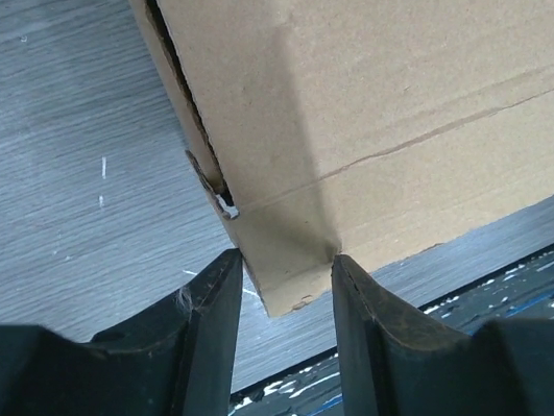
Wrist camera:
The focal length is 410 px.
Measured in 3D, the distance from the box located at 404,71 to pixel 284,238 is 6.2 centimeters.
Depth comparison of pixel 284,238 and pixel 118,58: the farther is pixel 118,58.
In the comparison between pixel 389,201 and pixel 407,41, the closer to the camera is pixel 407,41.
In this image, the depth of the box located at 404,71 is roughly 11.6 centimeters.
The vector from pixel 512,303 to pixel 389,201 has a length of 32.3 centimeters.
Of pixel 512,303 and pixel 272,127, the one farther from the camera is pixel 512,303.
